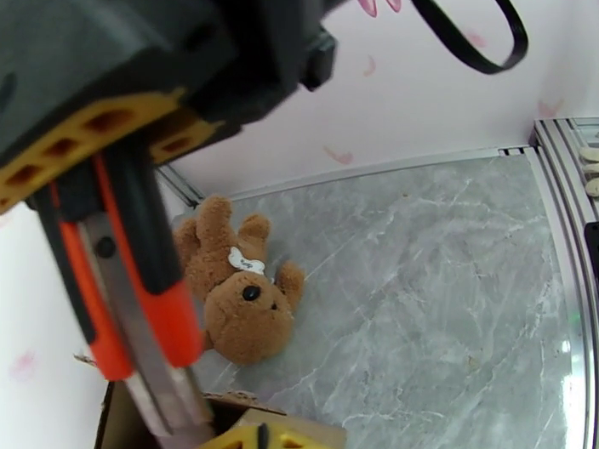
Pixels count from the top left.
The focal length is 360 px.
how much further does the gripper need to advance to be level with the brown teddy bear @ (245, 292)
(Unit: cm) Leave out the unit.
29.2
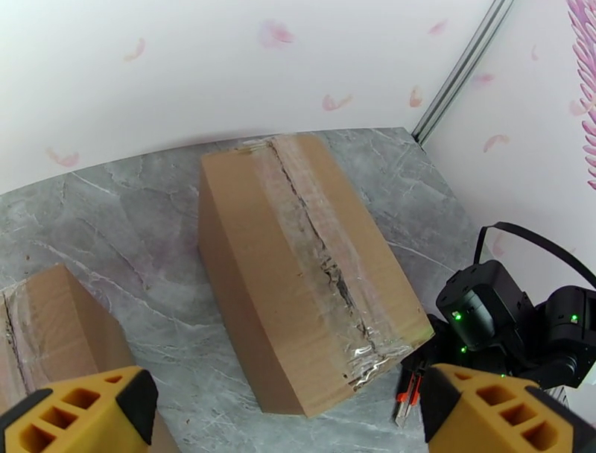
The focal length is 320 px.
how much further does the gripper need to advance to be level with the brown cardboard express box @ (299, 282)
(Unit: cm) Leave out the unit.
12.7
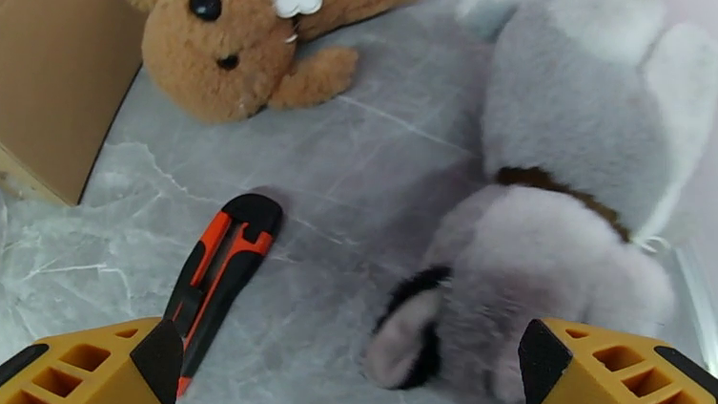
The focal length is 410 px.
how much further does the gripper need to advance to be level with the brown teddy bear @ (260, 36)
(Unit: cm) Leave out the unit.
18.1
